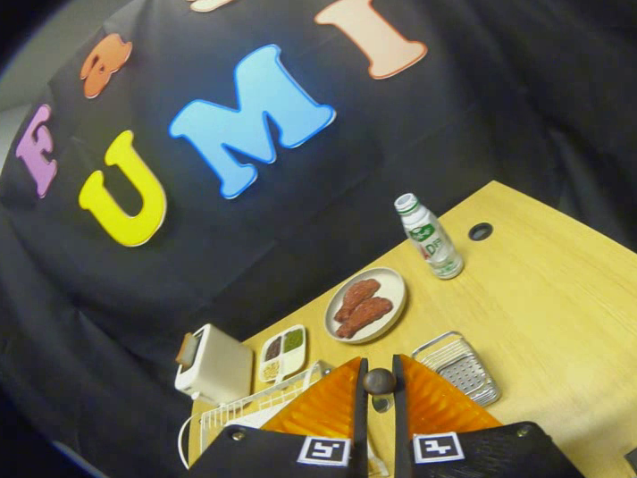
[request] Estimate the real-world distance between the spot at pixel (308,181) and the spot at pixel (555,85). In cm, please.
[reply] About 67.8 centimeters
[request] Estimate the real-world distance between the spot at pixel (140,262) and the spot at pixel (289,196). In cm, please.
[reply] About 52.0 centimeters
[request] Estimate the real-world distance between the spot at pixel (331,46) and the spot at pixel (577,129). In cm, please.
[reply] About 64.9 centimeters
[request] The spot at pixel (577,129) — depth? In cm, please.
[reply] About 45.4 centimeters
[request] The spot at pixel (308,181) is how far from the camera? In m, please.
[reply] About 0.713 meters
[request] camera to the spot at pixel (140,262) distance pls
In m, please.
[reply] About 0.779 meters
